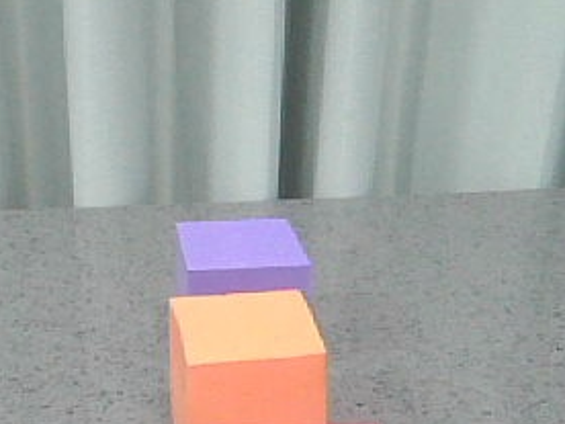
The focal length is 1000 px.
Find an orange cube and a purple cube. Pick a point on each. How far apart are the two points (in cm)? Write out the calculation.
Orange cube: at (248, 355), depth ≈ 40.5 cm
Purple cube: at (226, 257), depth ≈ 49.1 cm
Difference across the image ≈ 4.9 cm
Depth difference = 49.1 - 40.5 = 8.6 cm
Distance = √(difference across the image² + depth difference²) = √(4.9² + 8.6²) = 9.9 cm
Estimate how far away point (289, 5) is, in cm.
68.8
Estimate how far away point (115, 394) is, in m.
0.493
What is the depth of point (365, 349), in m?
0.535
